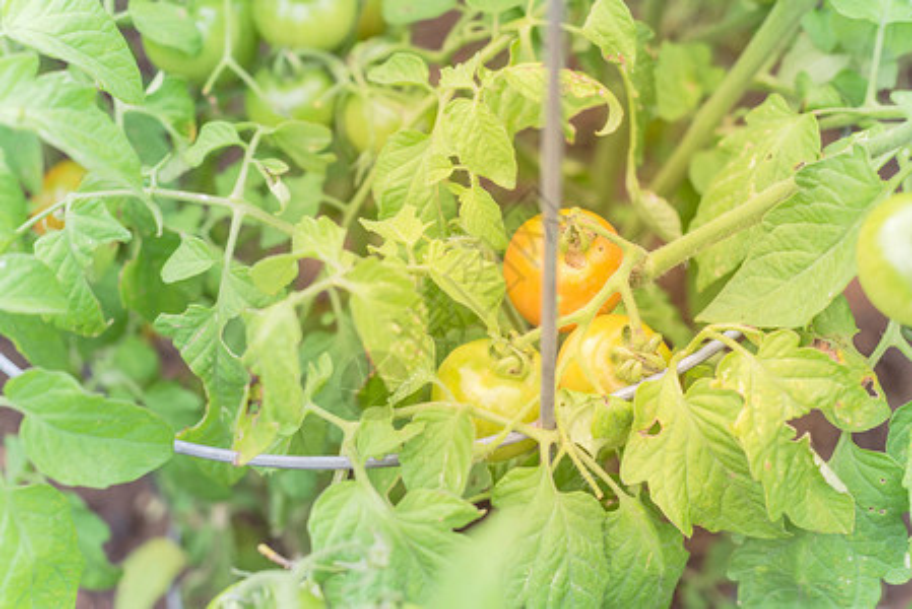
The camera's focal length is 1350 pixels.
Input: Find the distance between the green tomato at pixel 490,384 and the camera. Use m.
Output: 0.666 m
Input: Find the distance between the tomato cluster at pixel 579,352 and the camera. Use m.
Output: 0.662 m
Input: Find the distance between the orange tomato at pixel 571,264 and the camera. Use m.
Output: 0.689 m
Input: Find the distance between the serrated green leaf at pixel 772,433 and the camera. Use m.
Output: 0.601 m
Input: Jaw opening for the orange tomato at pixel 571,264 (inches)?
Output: 2.5 in
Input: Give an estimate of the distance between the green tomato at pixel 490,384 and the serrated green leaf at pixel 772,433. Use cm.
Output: 14.1 cm
